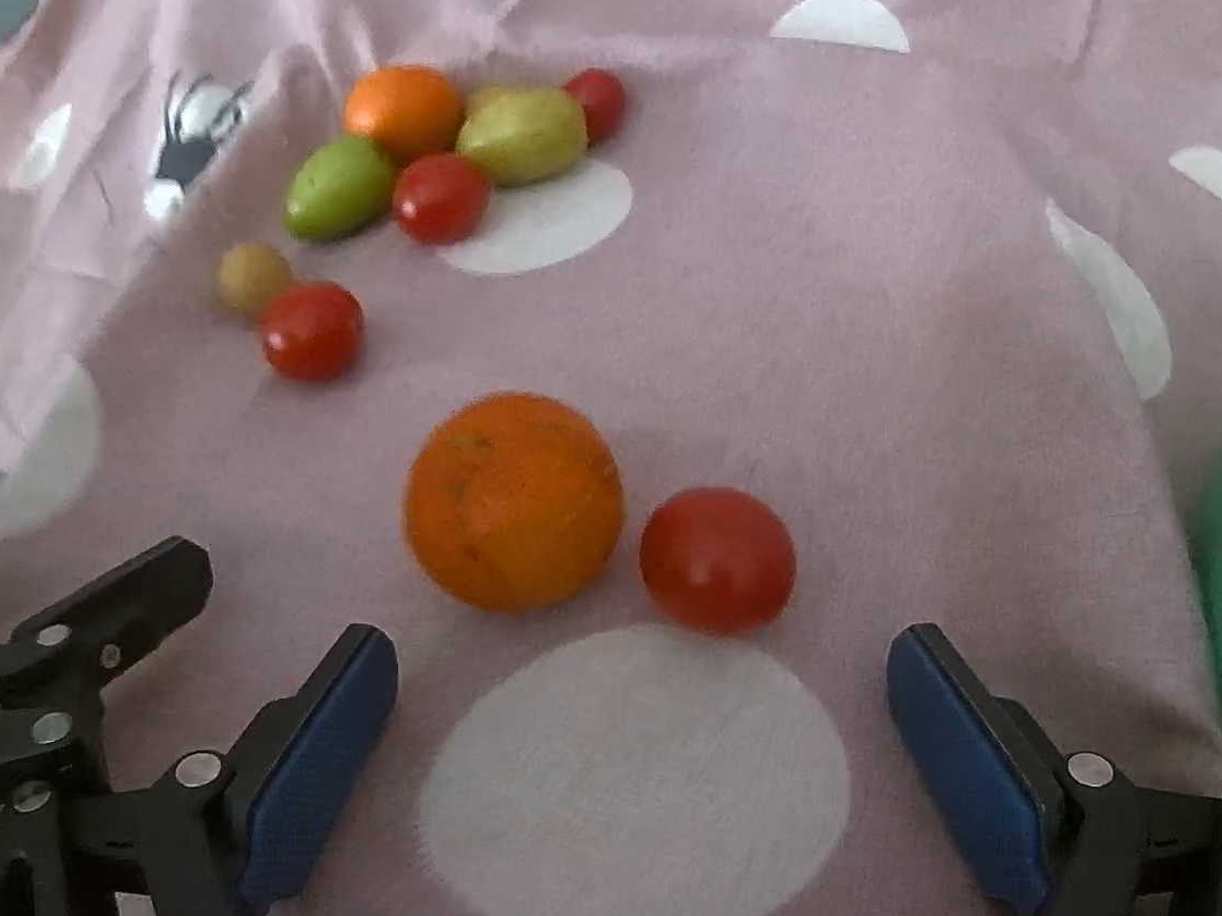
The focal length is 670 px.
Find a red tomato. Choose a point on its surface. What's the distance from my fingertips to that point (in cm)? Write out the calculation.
Where the fingertips would meet: pixel (649, 628), depth ≈ 12.9 cm
Red tomato: pixel (715, 556), depth ≈ 11.6 cm
Forward = object depth - fingertip depth = 11.6 - 12.9 = -1.3 cm
Right of the fingertips ≈ 1.1 cm
Down from the fingertips ≈ -1.7 cm
Total distance = sqrt(forward^2 + right^2 + down^2) = sqrt((-1.3)^2 + 1.1^2 + (-1.7)^2) = 2.4 cm
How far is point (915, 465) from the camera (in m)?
0.143
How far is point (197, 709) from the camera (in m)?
0.117
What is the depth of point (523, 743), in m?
0.109
